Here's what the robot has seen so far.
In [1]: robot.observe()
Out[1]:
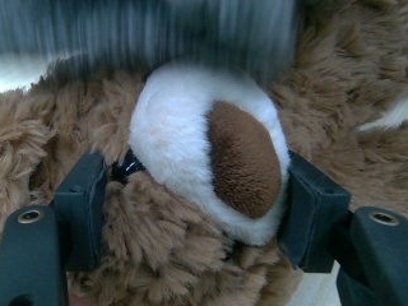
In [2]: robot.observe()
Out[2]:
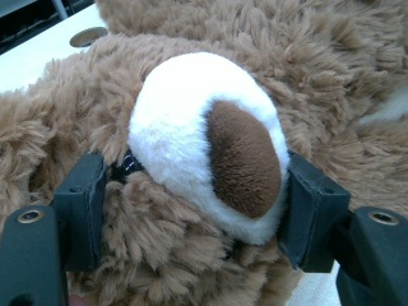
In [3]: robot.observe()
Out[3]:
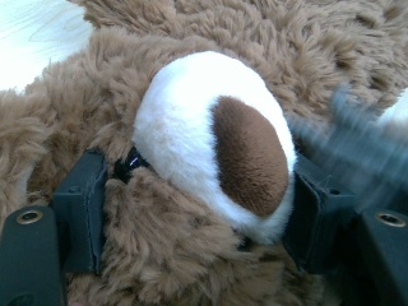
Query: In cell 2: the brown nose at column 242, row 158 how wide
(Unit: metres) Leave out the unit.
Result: 0.021
